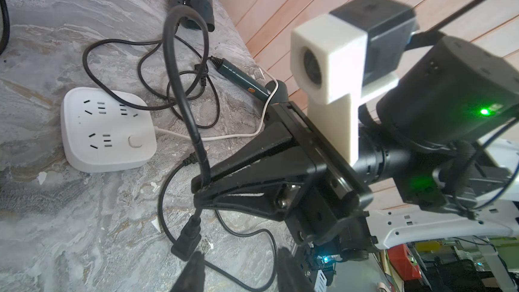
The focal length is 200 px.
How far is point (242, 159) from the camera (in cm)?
14.3
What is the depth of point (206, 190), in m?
0.135
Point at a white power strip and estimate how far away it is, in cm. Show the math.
Position in the image: (109, 138)
Opposite edges: (104, 91), (112, 170)
Size in pixels = sqrt((112 - 104)**2 + (170 - 91)**2) = 79 px
Actual size ~ 9.7 cm
Depth = focal length * actual size / size in pixels = 200 * 9.7 / 79 = 24.6 cm
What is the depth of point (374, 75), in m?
0.103
